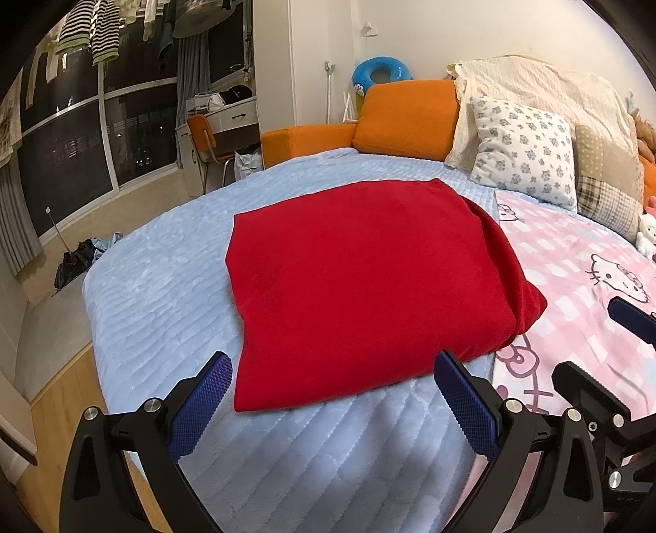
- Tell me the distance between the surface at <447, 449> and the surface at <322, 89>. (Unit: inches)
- 60.7 in
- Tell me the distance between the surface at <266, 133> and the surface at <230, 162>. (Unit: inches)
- 38.2 in
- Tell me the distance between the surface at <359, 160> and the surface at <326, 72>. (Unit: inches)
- 33.1 in
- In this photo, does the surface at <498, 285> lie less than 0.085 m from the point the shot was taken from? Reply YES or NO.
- NO
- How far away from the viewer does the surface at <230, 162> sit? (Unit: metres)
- 1.561 m
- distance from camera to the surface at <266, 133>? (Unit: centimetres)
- 78.0 cm
